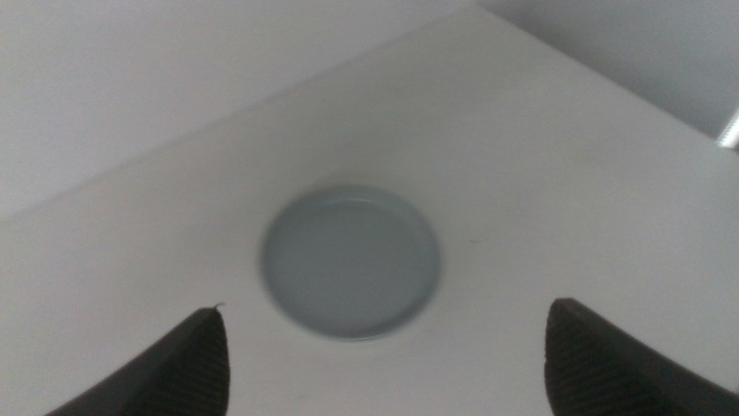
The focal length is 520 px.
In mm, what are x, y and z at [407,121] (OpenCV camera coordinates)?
(53, -120, 726)

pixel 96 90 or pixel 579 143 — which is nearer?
pixel 96 90

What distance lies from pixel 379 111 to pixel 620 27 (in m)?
0.431

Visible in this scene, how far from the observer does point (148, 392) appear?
83 mm

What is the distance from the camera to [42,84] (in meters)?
0.522

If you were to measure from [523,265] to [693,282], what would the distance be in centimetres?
17.6

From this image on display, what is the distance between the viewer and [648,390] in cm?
8.0

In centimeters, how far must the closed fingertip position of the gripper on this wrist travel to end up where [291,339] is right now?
40.6

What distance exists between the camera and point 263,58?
0.694 metres

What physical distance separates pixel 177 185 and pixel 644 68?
735 millimetres

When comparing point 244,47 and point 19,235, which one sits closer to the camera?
point 19,235

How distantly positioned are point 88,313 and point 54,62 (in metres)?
0.250

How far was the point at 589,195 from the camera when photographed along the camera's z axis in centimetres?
62.5

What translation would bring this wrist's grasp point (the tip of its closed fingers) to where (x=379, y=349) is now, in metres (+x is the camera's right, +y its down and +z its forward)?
(0.006, 0.104, 0.382)

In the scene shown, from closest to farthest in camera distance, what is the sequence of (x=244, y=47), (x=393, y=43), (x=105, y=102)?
(x=105, y=102) → (x=244, y=47) → (x=393, y=43)

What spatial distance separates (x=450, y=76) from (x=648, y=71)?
33.0 cm

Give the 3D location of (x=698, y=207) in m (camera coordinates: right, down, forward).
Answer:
(0.387, -0.001, 0.618)

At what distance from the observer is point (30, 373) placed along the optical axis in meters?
0.480

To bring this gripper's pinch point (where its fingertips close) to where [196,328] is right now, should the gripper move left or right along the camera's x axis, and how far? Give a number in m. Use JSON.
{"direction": "left", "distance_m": 0.038}

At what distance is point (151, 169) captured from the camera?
0.657 m

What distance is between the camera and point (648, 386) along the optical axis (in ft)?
0.264

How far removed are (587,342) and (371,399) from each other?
0.402 meters

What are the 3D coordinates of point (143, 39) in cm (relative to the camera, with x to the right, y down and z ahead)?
(-24.2, -18.1, 56.5)

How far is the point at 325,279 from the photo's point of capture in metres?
0.551

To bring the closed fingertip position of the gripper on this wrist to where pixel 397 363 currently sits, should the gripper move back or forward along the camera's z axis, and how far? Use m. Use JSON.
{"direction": "forward", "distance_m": 0.374}

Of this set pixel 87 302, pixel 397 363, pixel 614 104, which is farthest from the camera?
pixel 614 104

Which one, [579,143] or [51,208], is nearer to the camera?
[51,208]
